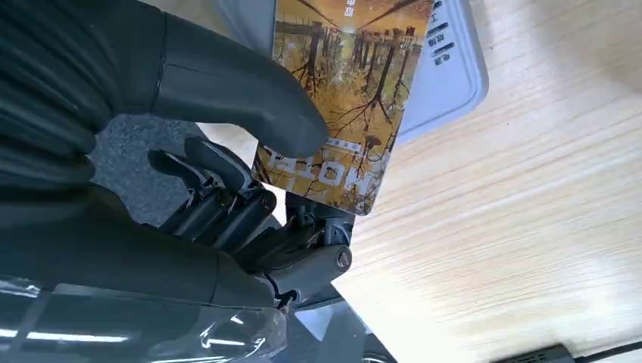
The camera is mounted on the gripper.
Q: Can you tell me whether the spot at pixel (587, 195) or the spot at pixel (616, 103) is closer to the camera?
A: The spot at pixel (616, 103)
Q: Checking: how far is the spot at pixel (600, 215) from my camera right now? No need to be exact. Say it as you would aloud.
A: Eight inches
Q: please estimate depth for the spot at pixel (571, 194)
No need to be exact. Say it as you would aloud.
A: Eight inches
